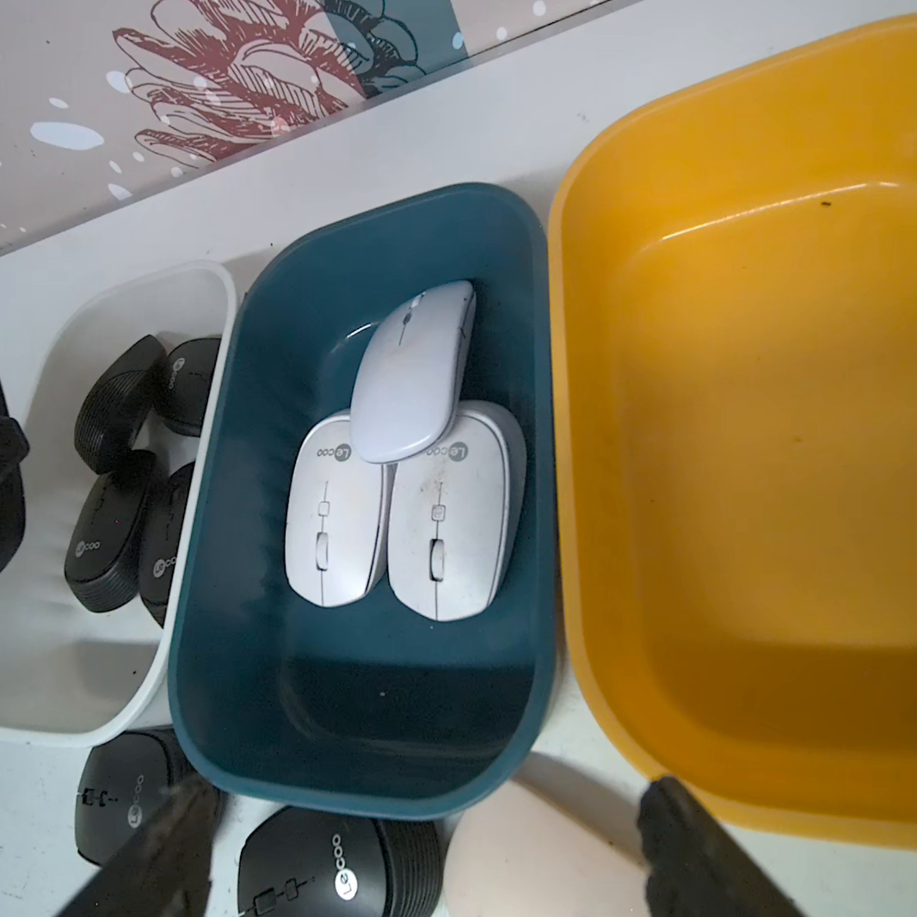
**Question:** Which direction and how far sideways to align the fingertips with the black mouse at (x=322, y=895)? (Unit: inches)
**Answer:** 1.7 in to the left.

**Question:** Left/right offset of the yellow bin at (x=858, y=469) with respect to the end effector? (Unit: inches)
**Answer:** 6.4 in to the right.

**Question:** The pink mouse at (x=554, y=895), relative to the gripper: left side or right side?
**Answer:** Right.

